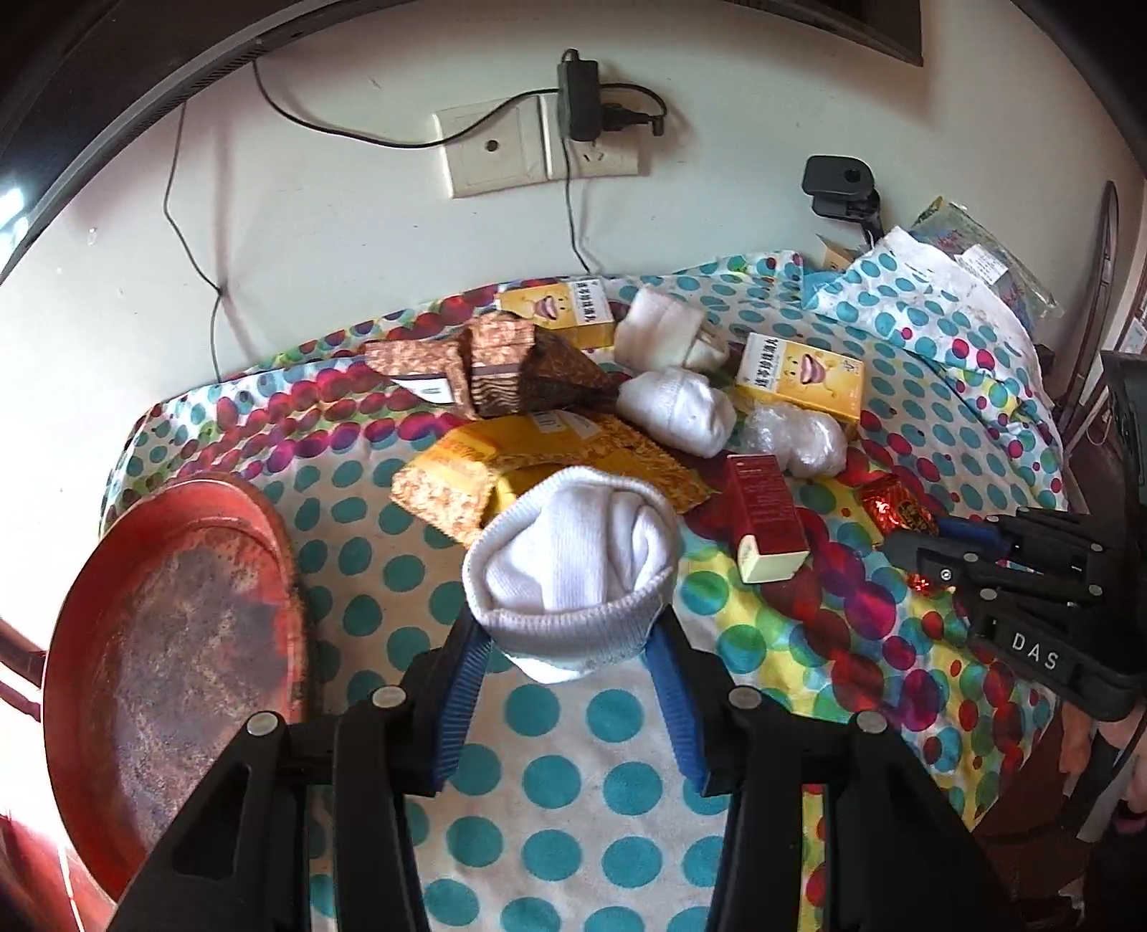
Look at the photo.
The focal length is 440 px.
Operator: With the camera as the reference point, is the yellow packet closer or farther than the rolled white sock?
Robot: farther
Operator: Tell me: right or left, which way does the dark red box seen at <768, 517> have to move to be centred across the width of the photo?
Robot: left
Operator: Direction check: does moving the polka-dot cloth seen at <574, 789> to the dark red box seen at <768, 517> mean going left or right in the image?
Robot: right
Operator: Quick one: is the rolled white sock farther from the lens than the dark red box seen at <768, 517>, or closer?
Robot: closer
